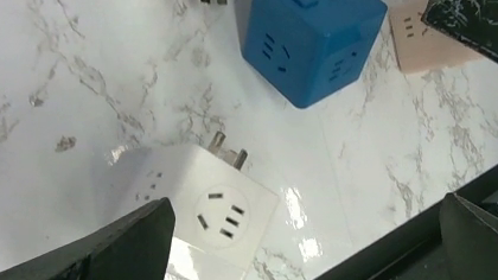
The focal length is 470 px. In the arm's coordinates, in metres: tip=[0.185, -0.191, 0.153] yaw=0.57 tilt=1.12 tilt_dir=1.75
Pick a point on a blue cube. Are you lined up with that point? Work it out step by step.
Blue cube: at (315, 21)
Spot straight below the gripper: (193, 206)
Error right in the image ≈ 0.057 m
Error up in the image ≈ 0.096 m
Image right, in the arm's axes = (cos(yaw), sin(yaw)) = (cos(0.57), sin(0.57)) = (0.842, 0.540)
Image up, in the arm's axes = (-sin(yaw), cos(yaw)) = (-0.540, 0.842)
Move = error right * image right + error up * image up = 0.057 * (0.842, 0.540) + 0.096 * (-0.540, 0.842) = (-0.004, 0.112) m
Target = tip + move = (0.185, -0.191) + (-0.004, 0.112) = (0.181, -0.079) m
Length of the move = sqrt((-0.004)^2 + 0.112^2) = 0.112 m
Lined up (within 0.02 m)? 0.112 >= 0.02, so no
